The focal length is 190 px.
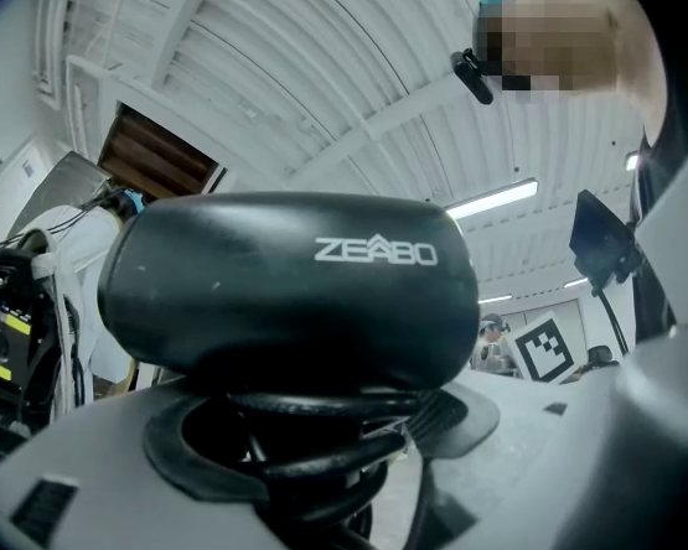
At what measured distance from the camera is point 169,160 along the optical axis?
124.4 cm

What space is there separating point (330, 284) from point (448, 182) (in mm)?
2209

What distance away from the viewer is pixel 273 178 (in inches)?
61.69

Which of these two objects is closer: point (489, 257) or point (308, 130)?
point (308, 130)

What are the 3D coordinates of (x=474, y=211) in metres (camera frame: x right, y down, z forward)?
(1.264, -0.612, 1.584)

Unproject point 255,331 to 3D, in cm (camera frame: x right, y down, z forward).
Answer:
(-3.0, 2.0, 5.9)

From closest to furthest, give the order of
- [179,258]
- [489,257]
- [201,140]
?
[179,258] → [201,140] → [489,257]

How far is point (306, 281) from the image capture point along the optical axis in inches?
2.40

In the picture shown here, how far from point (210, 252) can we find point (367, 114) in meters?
1.738

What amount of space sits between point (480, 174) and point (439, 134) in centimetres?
64.1

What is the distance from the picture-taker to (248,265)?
0.195 ft

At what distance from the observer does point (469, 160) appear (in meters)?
1.456

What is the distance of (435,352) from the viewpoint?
0.219 ft

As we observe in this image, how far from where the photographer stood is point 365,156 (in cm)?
158.0

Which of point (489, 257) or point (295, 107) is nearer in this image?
point (295, 107)

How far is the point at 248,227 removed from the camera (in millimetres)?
64

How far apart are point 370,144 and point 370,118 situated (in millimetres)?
251

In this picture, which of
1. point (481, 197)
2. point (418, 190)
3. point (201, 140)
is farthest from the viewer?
point (418, 190)

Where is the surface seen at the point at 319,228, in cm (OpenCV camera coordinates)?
(-0.9, -1.7, 6.8)

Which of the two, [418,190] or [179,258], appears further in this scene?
[418,190]

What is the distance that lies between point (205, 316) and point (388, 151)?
1.888 m

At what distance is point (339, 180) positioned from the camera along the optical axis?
1839 millimetres

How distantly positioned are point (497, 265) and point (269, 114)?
13.011ft
